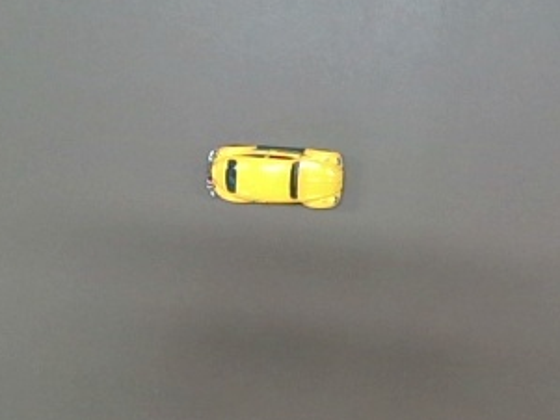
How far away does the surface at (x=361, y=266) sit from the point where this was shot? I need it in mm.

I'd say 606 mm.

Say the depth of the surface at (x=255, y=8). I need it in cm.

Roughly 57.9 cm from the viewpoint.

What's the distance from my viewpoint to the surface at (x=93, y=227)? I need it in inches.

24.5 in or so.

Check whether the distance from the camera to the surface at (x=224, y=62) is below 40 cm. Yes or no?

No.

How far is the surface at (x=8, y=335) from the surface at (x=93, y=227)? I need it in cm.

Approximately 12.3 cm.

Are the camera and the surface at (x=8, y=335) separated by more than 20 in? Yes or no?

Yes.

